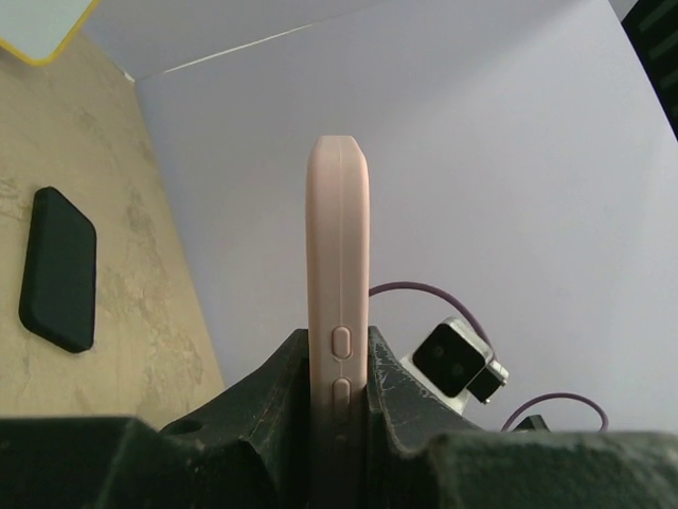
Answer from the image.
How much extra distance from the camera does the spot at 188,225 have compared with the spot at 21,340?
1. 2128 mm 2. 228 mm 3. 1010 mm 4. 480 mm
4. 480 mm
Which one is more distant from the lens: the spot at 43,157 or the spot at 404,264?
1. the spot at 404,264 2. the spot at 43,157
1. the spot at 404,264
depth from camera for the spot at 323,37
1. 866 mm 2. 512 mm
1. 866 mm
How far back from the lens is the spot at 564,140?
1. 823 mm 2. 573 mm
1. 823 mm
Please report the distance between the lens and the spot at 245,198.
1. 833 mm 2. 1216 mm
1. 833 mm
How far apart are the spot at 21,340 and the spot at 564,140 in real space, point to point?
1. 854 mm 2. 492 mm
1. 854 mm
